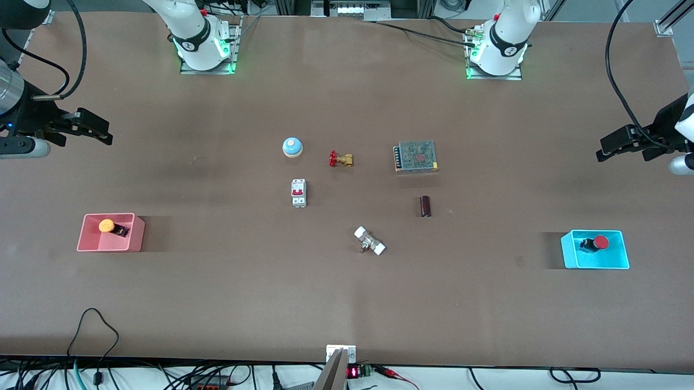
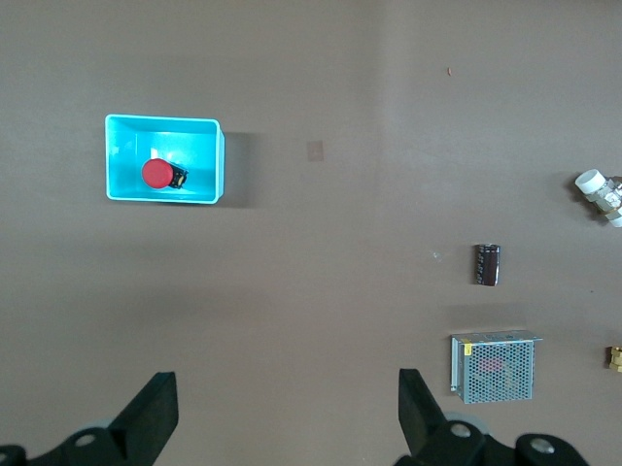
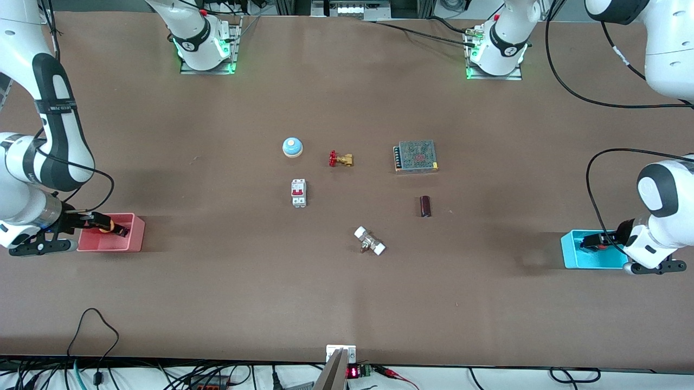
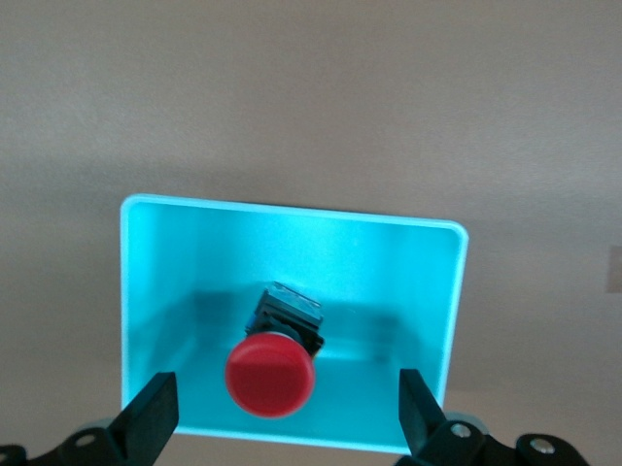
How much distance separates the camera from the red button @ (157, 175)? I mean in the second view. 479 mm
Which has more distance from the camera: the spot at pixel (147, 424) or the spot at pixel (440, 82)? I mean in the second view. The spot at pixel (440, 82)
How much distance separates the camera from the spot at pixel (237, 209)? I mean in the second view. 566 mm
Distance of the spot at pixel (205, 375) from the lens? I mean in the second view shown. 595 mm
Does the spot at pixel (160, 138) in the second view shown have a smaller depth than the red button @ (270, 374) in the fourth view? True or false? False
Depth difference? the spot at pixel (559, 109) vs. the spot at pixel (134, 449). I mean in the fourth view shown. 96 mm
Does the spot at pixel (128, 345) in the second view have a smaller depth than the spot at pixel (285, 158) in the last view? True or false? False
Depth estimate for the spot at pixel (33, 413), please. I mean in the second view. 589 mm
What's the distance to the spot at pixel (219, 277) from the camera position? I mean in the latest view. 230 mm
